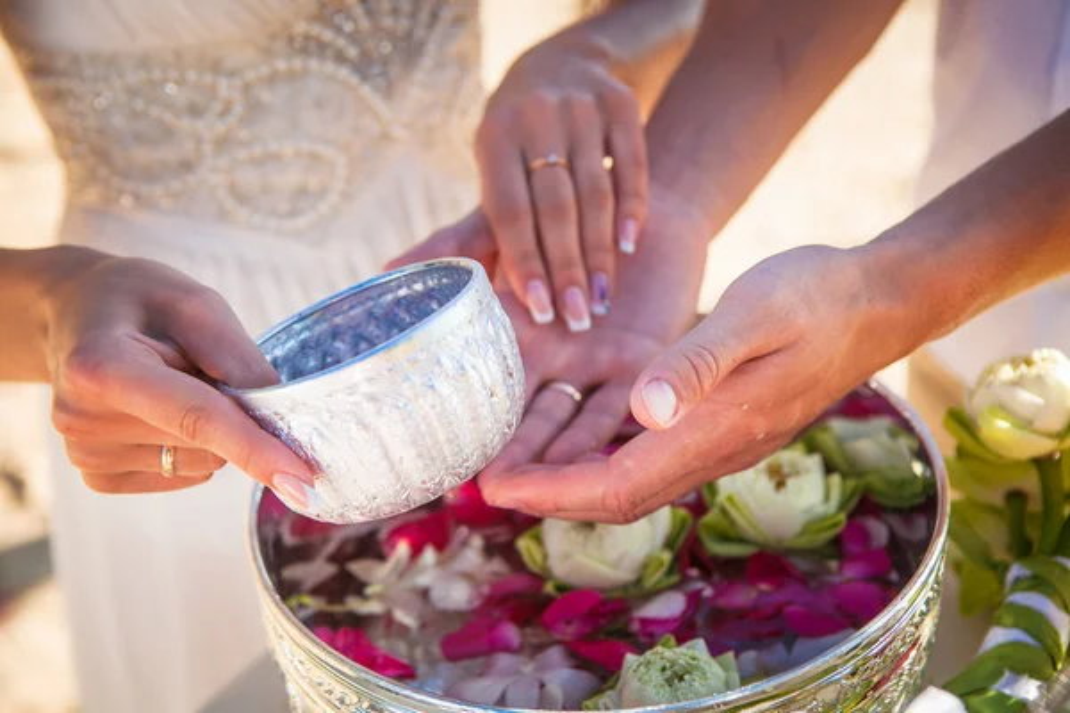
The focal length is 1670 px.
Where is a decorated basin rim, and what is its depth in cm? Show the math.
Location: (751, 696)
Opposite edges: (280, 663), (933, 621)
Apparent size = √((933 - 280)² + (663 - 621)²) = 654 px
Physical size ≈ 30.0 cm
Distance = focal length × physical size / apparent size = 1670 × 30.0 / 654 = 76.6 cm
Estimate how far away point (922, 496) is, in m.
0.870
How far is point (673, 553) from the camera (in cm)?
89.0
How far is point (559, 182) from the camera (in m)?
1.051
